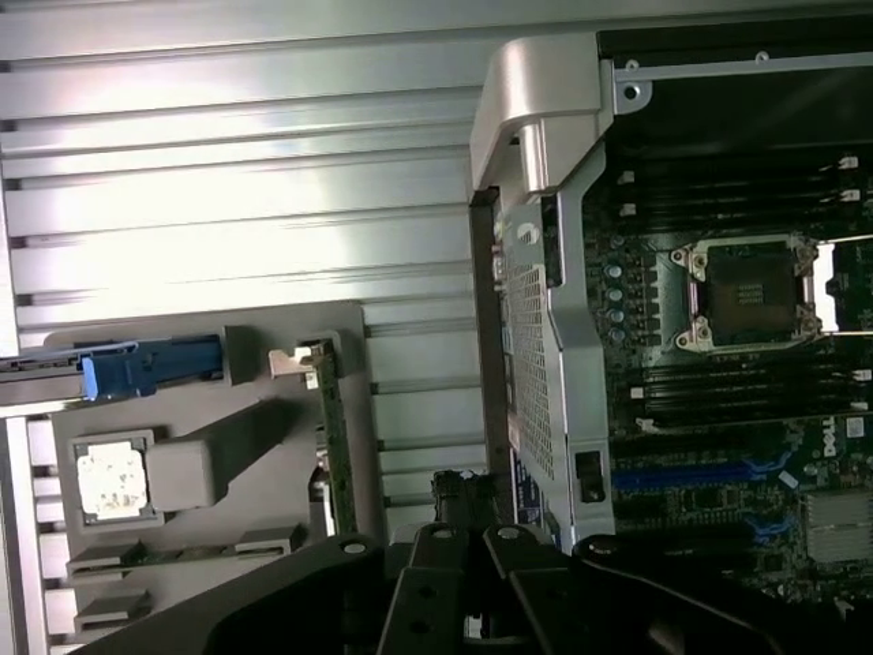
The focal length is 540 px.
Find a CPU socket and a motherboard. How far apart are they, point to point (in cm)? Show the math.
CPU socket: at (750, 283), depth ≈ 34.7 cm
Motherboard: at (729, 265), depth ≈ 34.7 cm
Gap in the image plane ≈ 1.8 cm
Depth gap = 34.7 - 34.7 = 0.0 cm
Straight-line distance = √(gap in the image plane² + depth gap²) = √(1.8² + 0.0²) = 1.8 cm
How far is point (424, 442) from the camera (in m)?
0.369
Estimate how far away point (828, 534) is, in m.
0.349
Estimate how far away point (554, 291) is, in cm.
21.5
